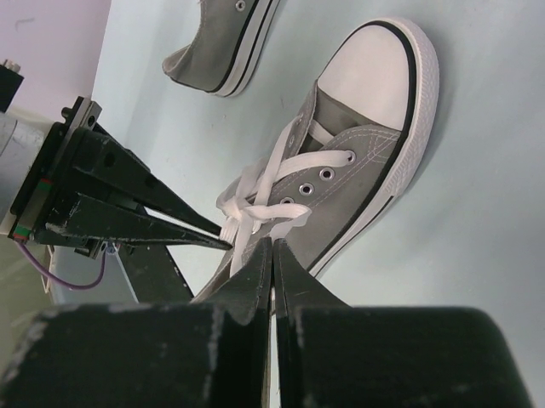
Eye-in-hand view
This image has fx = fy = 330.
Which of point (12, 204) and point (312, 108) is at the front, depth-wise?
point (12, 204)
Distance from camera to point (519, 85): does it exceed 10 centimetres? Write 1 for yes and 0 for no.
1
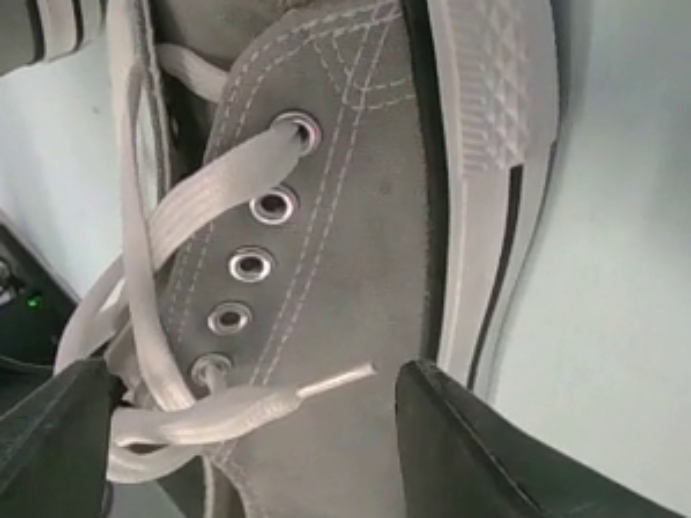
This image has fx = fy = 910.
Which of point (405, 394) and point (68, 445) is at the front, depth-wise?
point (68, 445)
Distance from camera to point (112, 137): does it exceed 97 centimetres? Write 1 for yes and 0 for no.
0
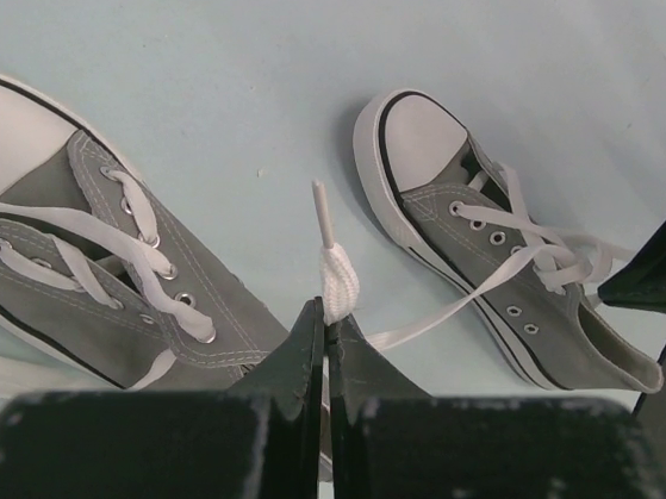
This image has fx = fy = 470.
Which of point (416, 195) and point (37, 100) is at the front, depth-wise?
point (37, 100)
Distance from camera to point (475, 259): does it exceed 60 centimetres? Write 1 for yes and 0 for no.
0
